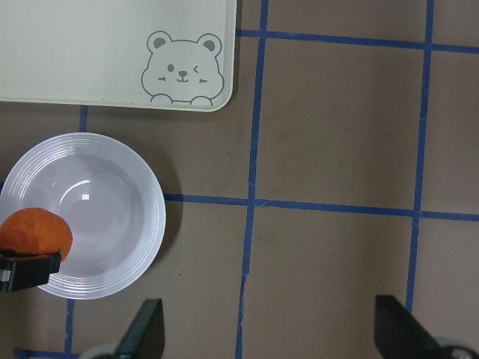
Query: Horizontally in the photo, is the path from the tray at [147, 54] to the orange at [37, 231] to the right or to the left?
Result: left
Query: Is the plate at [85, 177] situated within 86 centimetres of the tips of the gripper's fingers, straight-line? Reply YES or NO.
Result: YES
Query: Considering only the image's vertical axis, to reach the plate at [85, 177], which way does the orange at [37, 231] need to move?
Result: up
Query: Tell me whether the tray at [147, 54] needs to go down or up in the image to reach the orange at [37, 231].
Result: down
